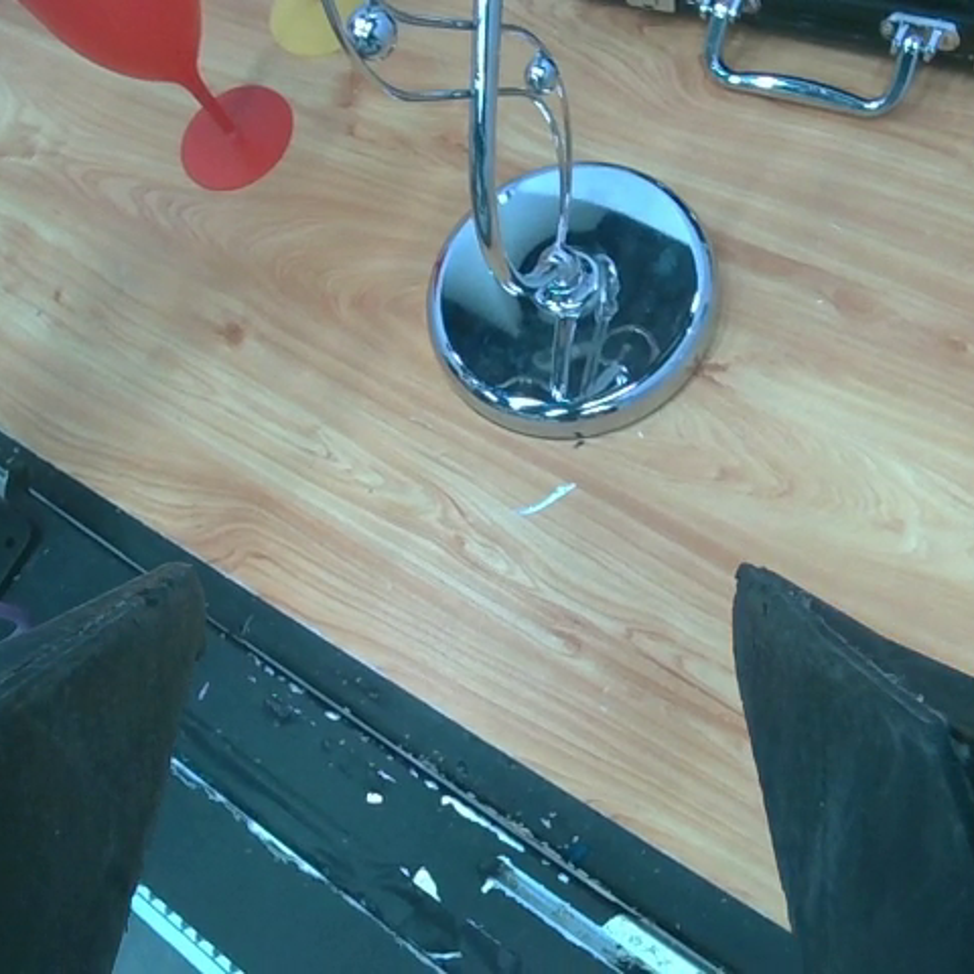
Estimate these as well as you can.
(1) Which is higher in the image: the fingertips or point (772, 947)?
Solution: the fingertips
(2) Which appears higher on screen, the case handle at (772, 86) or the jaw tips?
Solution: the case handle at (772, 86)
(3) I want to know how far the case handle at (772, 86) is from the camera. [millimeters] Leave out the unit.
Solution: 443
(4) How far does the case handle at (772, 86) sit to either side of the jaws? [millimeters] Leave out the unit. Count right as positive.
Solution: 148
